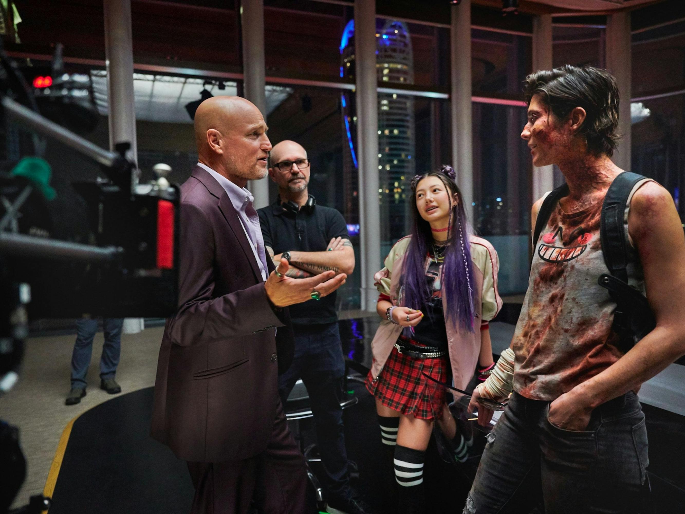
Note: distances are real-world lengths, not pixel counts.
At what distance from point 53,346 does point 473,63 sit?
7280 mm

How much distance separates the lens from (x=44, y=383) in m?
3.96

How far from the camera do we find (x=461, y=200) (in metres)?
2.21

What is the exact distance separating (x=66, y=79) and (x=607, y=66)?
954 centimetres

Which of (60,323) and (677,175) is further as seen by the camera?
(677,175)

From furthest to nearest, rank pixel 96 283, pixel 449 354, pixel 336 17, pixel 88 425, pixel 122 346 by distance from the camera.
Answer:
pixel 336 17 → pixel 122 346 → pixel 88 425 → pixel 449 354 → pixel 96 283

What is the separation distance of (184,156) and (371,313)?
3.37m

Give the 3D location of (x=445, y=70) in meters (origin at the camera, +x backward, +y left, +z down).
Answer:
(-7.61, -1.65, -2.98)

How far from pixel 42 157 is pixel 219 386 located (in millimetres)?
934

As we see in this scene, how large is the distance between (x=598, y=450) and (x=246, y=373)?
35.5 inches

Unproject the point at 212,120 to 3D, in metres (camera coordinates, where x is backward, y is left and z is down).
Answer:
(-1.45, 0.39, -0.41)

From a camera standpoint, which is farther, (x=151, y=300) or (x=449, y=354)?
(x=449, y=354)

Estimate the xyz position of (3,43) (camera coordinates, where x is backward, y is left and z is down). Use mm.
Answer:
(-701, 499, -314)

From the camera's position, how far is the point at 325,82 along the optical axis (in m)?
6.91

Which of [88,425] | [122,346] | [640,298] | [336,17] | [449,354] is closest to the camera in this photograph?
[640,298]

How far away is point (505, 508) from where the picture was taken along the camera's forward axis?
1.25m

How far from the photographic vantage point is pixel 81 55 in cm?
571

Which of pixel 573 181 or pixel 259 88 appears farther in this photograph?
pixel 259 88

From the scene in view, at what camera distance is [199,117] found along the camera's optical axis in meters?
1.47

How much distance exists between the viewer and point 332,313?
95.0 inches

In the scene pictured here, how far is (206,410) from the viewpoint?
1307 mm

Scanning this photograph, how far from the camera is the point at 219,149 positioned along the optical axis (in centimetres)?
146

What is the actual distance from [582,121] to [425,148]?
22.5 ft
